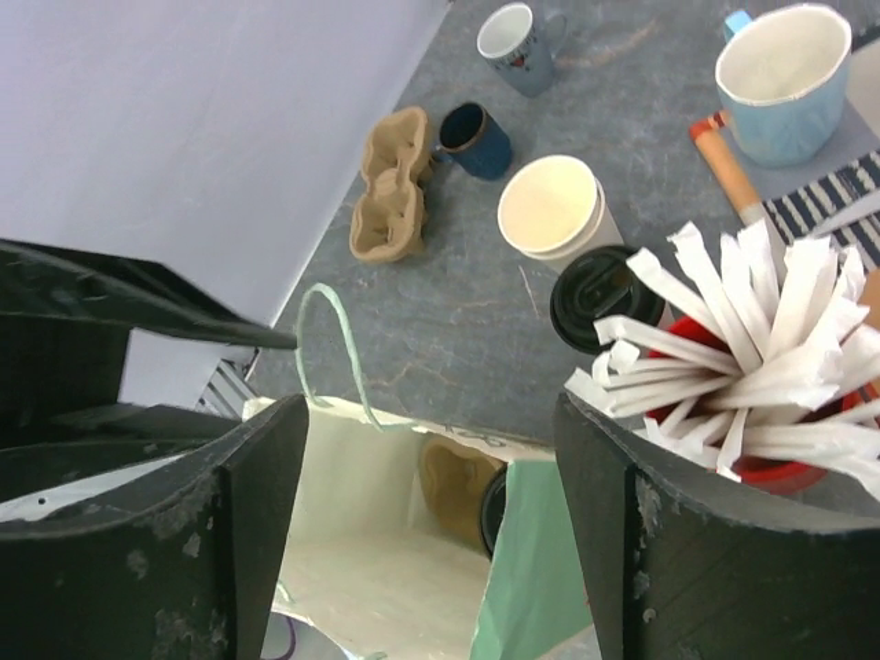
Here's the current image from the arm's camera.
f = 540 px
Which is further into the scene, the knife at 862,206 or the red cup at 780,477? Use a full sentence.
Given the knife at 862,206 and the red cup at 780,477, the farther one from the lens is the knife.
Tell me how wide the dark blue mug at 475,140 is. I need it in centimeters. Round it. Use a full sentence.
A grasp on the dark blue mug at 475,140 requires a jaw opening of about 6 centimeters.
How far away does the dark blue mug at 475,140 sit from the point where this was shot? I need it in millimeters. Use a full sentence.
From where the picture was taken, the dark blue mug at 475,140 is about 589 millimeters away.
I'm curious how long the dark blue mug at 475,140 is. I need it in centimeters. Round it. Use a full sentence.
The overall length of the dark blue mug at 475,140 works out to 9 centimeters.
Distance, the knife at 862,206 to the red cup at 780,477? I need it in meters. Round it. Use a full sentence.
A straight line from the knife at 862,206 to the red cup at 780,477 would be 0.27 meters long.
